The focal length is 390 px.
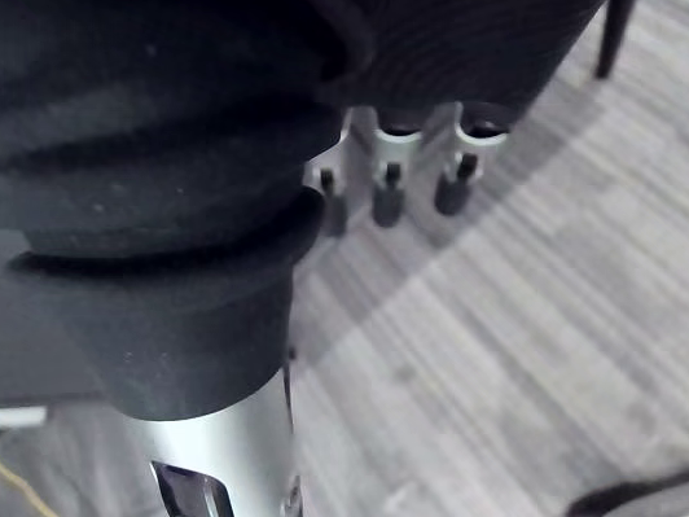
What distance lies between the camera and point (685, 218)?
0.52 metres

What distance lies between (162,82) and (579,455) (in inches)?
25.25

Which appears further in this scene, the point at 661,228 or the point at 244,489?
the point at 661,228

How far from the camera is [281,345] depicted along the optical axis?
3.40 inches

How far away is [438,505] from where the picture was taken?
0.58 meters

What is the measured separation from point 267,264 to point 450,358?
1.986ft

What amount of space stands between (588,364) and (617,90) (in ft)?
1.39

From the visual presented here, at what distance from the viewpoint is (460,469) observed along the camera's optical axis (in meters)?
0.58

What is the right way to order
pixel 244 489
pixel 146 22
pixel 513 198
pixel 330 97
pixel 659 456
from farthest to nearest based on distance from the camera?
pixel 513 198 → pixel 659 456 → pixel 244 489 → pixel 330 97 → pixel 146 22

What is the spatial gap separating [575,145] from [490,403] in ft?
1.39

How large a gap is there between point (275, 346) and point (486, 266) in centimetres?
59.6

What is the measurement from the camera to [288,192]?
7.0 centimetres

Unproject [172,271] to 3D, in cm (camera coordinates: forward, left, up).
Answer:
(6.0, 2.6, -0.2)

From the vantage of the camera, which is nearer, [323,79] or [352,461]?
[323,79]

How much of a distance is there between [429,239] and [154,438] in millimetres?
633

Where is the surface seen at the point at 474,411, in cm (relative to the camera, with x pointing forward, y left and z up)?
(58.7, -19.8, -23.3)

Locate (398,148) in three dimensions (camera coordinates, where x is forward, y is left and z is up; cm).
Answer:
(15.5, -2.1, 4.4)

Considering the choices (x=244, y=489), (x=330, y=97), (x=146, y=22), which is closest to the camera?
(x=146, y=22)

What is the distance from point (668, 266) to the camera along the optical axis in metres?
0.51

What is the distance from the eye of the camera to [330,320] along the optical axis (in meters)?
0.74

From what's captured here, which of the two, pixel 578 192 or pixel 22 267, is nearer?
pixel 22 267

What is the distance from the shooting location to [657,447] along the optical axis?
474 millimetres

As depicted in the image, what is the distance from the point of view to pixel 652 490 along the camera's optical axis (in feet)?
1.52
